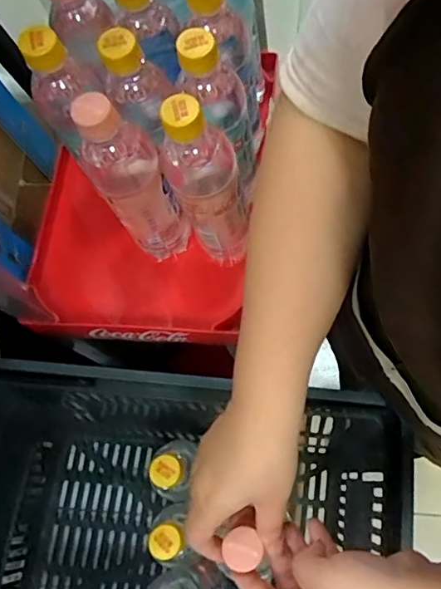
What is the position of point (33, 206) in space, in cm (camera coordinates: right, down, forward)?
(-21.0, -10.1, 64.1)

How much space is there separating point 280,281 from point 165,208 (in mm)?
221

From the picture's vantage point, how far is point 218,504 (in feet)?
1.096

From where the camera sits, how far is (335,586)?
293mm

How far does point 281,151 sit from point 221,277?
270 mm

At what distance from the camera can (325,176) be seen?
0.992 feet

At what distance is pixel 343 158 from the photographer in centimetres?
29.9

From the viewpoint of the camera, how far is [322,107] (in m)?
0.283

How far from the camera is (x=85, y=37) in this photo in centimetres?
51.7

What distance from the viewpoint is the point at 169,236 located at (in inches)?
21.14

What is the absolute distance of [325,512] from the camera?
0.653 metres

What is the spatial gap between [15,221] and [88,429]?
0.944ft

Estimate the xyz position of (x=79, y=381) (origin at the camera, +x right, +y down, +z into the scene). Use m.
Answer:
(-0.128, 0.082, 0.513)

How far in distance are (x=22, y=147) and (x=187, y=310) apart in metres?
0.271

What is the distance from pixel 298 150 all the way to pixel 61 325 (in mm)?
337

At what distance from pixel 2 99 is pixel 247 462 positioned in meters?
0.485

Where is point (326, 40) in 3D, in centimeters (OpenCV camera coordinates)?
(5.6, -13.0, 26.4)

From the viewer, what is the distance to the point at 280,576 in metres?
0.357
